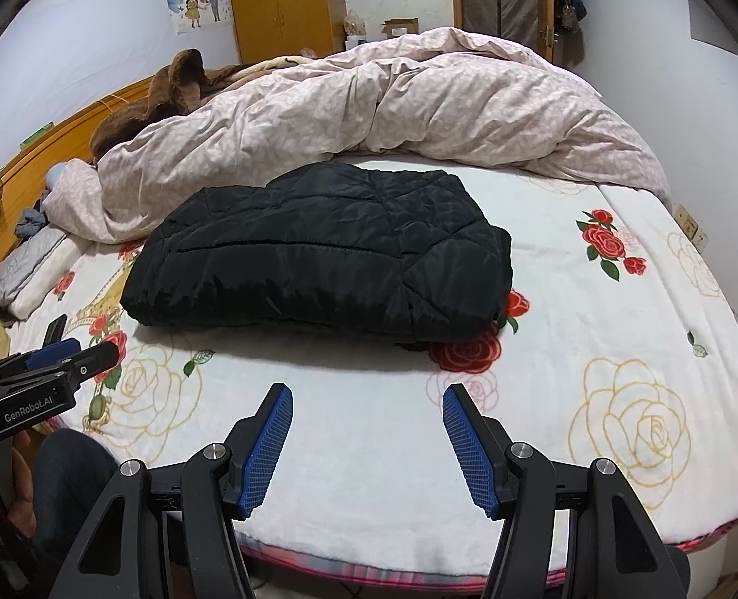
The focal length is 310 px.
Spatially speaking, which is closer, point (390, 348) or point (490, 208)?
point (390, 348)

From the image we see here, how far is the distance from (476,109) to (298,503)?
722 millimetres

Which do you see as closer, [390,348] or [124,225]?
[390,348]

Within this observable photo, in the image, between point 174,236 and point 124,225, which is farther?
point 124,225

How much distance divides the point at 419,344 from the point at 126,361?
410mm

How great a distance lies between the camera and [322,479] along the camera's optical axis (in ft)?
0.796

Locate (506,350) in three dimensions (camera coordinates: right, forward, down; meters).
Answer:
(0.152, 0.313, 0.055)

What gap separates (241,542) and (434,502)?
0.625 ft

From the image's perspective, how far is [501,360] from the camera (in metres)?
0.305

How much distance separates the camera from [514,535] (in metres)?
0.041

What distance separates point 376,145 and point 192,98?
553mm

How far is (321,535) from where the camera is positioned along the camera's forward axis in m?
0.208

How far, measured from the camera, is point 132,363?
333 mm

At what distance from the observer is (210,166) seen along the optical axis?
0.505 metres

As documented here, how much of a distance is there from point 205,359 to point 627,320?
1.824 ft

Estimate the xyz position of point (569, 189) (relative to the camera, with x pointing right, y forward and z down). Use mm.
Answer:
(432, 528, -241)

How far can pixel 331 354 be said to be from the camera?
330 millimetres

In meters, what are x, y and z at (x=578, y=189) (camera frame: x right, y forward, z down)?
(0.458, 0.525, -0.246)

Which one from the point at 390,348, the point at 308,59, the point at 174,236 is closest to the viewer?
the point at 390,348

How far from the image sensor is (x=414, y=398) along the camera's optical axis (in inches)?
11.37

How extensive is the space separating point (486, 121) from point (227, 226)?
0.543 m

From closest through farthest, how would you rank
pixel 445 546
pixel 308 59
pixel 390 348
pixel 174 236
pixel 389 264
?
pixel 445 546, pixel 389 264, pixel 390 348, pixel 174 236, pixel 308 59

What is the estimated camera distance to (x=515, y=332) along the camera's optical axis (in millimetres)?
327
